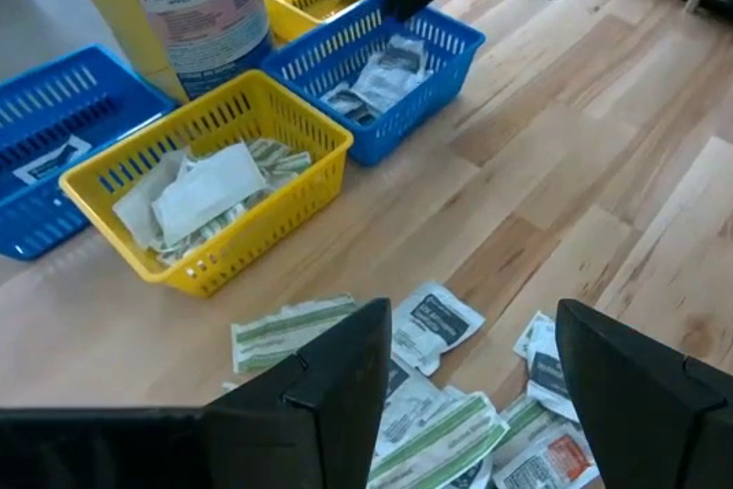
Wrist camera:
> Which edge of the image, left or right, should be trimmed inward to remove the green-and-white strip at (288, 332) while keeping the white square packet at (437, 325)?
Left
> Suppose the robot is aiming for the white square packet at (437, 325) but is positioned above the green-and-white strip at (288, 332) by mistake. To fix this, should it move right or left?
Right
